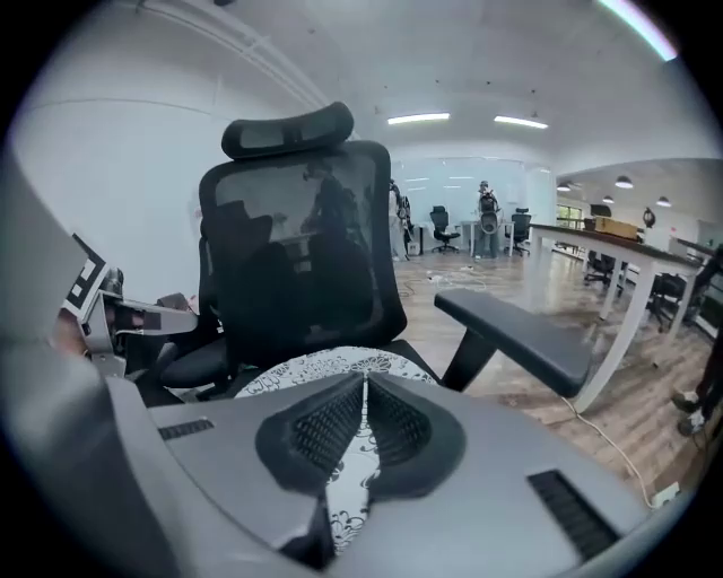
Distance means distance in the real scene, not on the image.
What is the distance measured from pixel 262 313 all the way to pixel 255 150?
42.6cm

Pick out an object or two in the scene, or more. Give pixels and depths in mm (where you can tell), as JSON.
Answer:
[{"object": "cushion", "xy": [315, 368], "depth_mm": 346}, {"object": "mesh backrest", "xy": [306, 247]}]

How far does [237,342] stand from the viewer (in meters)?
0.387

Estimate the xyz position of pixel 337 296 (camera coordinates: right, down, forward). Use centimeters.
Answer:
(-6.3, 2.2, 41.7)

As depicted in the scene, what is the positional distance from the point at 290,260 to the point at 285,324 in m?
0.161

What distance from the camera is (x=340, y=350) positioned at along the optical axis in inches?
15.35

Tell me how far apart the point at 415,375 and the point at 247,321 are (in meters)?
0.413

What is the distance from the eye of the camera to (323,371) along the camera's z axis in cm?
33.3

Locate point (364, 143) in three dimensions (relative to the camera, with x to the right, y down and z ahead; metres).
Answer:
(0.004, -0.379, 0.372)

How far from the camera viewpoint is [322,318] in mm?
419

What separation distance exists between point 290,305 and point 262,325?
0.095 meters

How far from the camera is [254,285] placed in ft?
1.230

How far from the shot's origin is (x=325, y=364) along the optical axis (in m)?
0.357

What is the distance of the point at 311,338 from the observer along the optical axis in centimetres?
42.1

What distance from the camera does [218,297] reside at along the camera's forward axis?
1.177 ft
